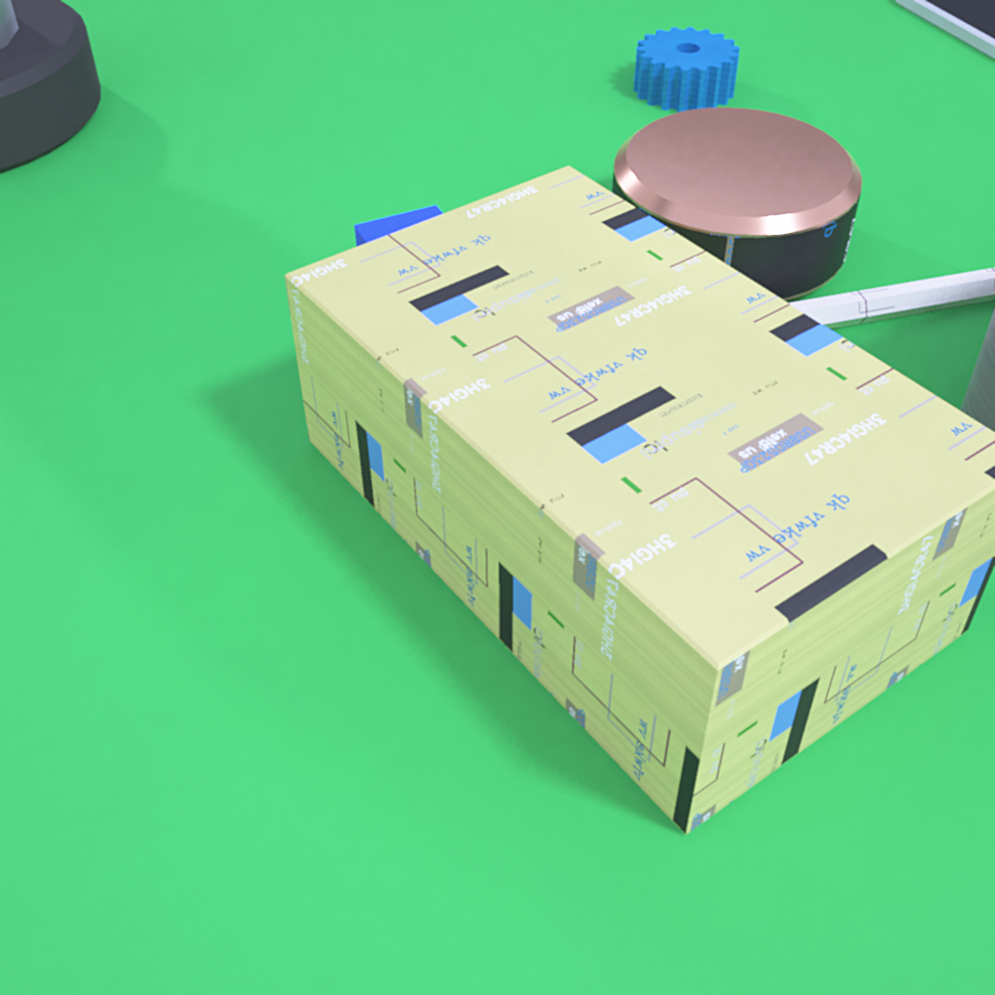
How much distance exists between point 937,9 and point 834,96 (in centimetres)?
9.7

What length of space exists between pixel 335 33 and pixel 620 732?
0.424 metres

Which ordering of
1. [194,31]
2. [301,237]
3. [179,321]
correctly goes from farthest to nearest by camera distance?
1. [194,31]
2. [301,237]
3. [179,321]

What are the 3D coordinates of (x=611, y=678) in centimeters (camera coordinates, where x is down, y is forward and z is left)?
(3.9, 26.2, -2.5)

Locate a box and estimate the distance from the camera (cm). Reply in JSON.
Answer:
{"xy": [647, 476], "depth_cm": 26.1}

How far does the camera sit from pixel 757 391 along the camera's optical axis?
282mm

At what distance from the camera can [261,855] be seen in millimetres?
262

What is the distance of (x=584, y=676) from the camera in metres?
0.273

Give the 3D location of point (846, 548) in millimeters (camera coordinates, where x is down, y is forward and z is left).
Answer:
(10, 245, -71)

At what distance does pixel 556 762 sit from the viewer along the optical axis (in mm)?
279

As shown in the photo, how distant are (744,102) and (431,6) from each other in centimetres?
17.6

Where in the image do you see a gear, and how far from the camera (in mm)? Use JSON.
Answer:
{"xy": [686, 69], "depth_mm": 501}

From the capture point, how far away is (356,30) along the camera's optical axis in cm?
57.8

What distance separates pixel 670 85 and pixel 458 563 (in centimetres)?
29.0

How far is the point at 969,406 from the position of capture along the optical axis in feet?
1.142

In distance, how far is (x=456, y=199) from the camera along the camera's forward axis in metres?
0.463

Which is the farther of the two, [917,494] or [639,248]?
[639,248]

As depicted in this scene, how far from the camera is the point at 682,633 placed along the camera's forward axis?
23.0 cm

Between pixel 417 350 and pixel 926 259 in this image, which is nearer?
pixel 417 350
